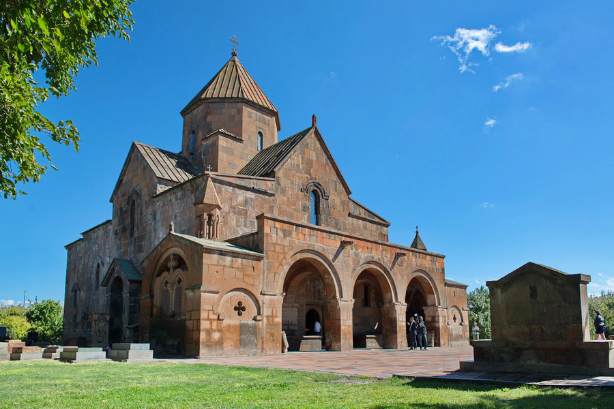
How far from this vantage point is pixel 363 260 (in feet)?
63.0

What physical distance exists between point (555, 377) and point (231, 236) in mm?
12687

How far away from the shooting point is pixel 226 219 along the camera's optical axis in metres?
18.4

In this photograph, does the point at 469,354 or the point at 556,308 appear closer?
the point at 556,308

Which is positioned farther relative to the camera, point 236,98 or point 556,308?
point 236,98

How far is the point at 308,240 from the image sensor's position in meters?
17.1

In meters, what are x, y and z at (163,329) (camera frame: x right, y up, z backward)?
(-4.43, -3.86, -15.50)

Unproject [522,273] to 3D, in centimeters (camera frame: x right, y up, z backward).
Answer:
(381, -121, -888)

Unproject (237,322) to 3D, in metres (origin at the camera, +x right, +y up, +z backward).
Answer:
(-2.04, -3.43, -14.66)

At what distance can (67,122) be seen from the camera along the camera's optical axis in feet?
28.8

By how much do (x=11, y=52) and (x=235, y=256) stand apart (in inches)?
328

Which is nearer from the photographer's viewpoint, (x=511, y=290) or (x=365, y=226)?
(x=511, y=290)

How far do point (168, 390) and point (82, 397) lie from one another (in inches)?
43.8

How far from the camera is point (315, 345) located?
1898 centimetres

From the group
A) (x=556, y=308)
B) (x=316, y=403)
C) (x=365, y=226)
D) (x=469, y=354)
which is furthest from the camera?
(x=365, y=226)

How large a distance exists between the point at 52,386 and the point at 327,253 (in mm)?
11214

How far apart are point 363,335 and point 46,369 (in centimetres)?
1346

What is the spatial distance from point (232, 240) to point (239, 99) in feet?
32.7

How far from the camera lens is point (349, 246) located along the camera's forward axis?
18.7 metres

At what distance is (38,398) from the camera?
6281mm

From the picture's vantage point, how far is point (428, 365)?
35.2 ft

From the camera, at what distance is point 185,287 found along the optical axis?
48.3 feet

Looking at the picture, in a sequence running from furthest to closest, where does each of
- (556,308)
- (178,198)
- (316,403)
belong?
(178,198)
(556,308)
(316,403)
